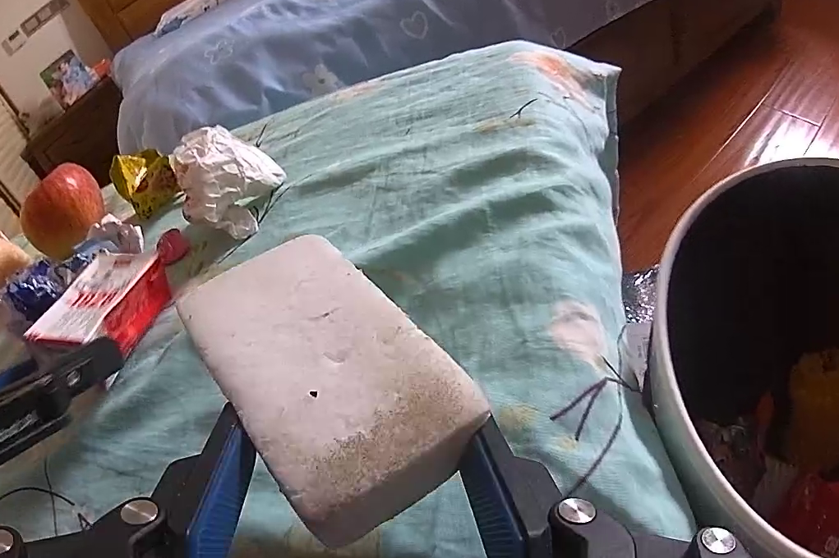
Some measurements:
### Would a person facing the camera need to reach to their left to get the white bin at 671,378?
yes

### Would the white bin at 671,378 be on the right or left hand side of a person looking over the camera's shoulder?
right

